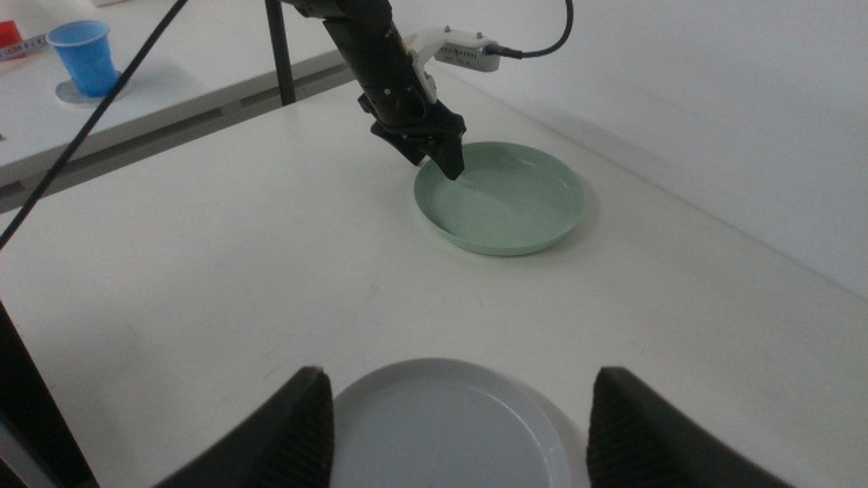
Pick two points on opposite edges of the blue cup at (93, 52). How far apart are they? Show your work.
Physical size ≈ 6.2 cm
Opposite edges: (66, 70), (109, 43)
Size in the image = sqrt((109 - 66)^2 + (70 - 43)^2) = 51 px
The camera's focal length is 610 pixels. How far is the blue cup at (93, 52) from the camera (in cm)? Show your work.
Distance = focal length * physical size / size in the image = 610 * 6.2 / 51 = 74.2 cm
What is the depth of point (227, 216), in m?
0.65
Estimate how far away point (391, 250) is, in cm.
60.6
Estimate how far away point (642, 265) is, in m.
0.60
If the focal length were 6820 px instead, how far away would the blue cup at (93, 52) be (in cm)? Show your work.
Distance = focal length * physical size / size in the image = 6820 * 6.2 / 51 = 829.1 cm
